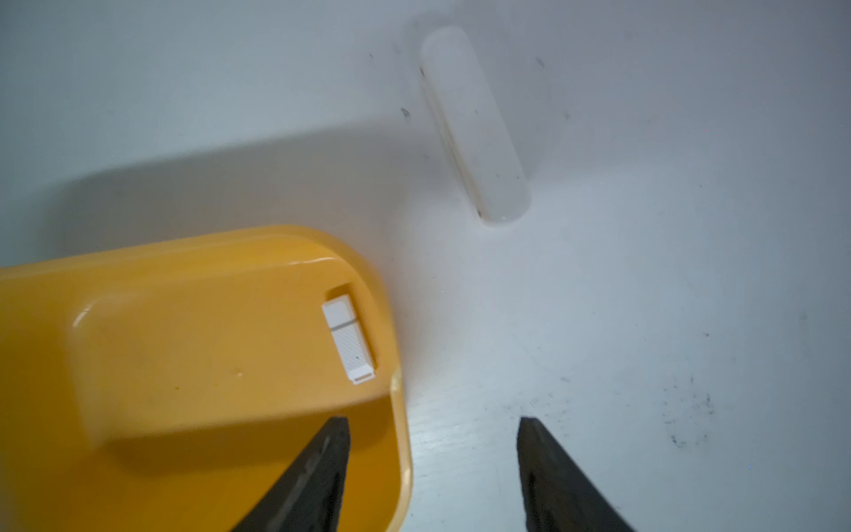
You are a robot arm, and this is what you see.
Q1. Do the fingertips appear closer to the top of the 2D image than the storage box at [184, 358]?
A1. No.

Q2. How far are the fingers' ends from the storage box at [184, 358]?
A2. Around 20.0 centimeters, I'd say.

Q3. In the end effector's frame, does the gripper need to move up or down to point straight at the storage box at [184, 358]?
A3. Go down.

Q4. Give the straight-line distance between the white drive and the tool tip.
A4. 11.4 centimeters.

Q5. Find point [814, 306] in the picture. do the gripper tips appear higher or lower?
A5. In the picture, the gripper tips appear lower than point [814, 306].

